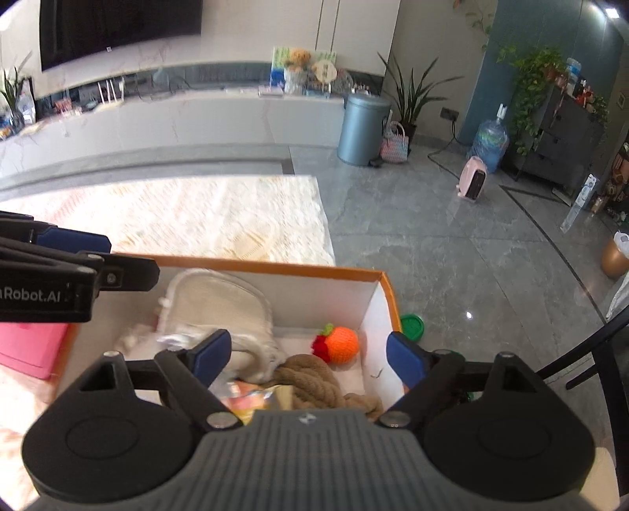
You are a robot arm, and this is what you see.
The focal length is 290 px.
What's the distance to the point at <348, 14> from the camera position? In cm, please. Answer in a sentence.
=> Seen from the camera, the point at <348, 14> lies at a depth of 129.8 centimeters.
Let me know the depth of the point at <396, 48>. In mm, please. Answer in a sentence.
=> The distance from the camera to the point at <396, 48> is 1485 millimeters.
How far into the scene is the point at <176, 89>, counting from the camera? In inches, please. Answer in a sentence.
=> Seen from the camera, the point at <176, 89> lies at a depth of 59.3 inches.
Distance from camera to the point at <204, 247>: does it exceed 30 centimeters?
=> Yes
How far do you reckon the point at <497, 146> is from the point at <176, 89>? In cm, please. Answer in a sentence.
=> The distance from the point at <497, 146> to the point at <176, 89> is 231.7 centimeters.
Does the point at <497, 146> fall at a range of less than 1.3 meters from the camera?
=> No
